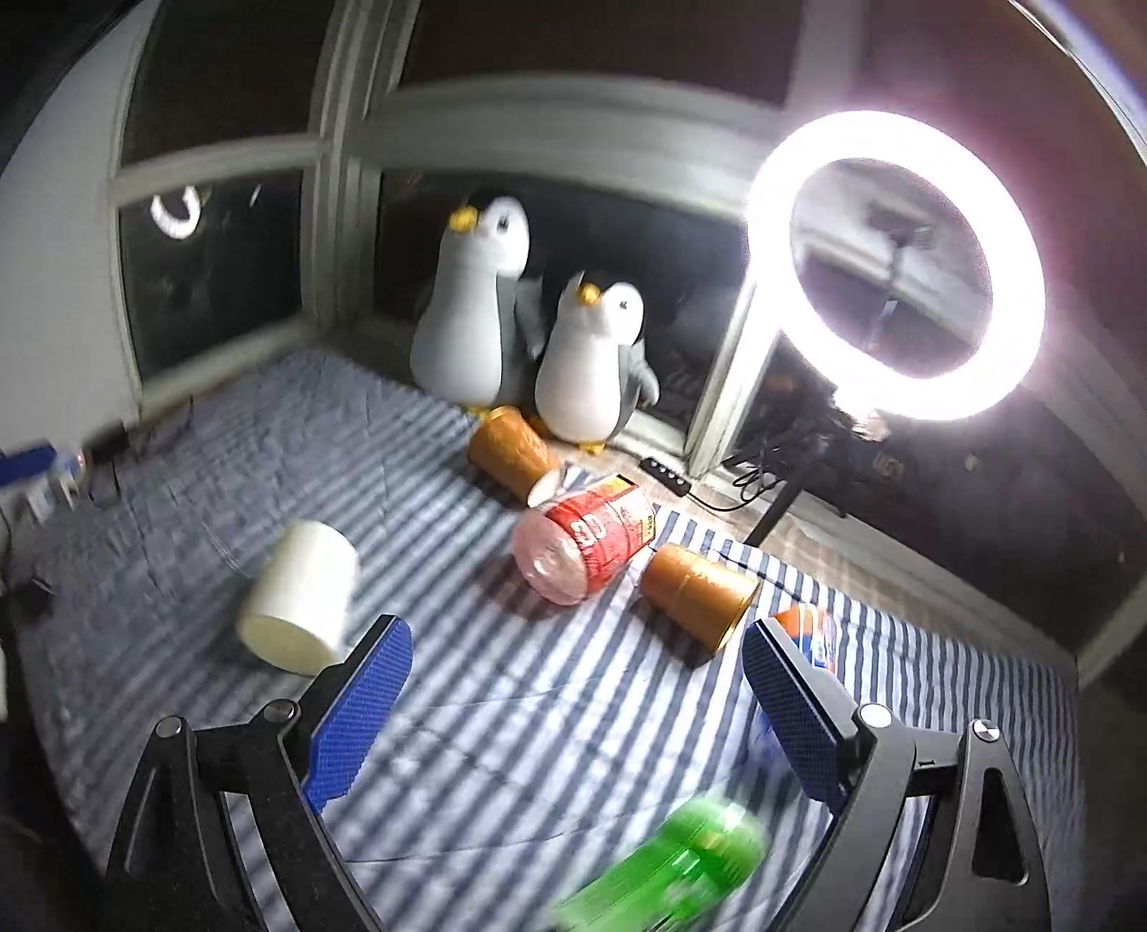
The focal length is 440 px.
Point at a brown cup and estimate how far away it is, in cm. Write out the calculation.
Position in the image: (707, 596)
Edge pixels: (675, 621), (713, 562)
Size in the image = √((713 - 675)² + (621 - 562)²) = 70 px
Actual size ≈ 5.8 cm
Depth = focal length × actual size / size in the image = 440 × 5.8 / 70 = 36.5 cm
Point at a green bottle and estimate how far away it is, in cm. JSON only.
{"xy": [710, 846], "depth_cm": 17.4}
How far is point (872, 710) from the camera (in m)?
0.066
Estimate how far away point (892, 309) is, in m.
0.338
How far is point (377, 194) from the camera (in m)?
0.613
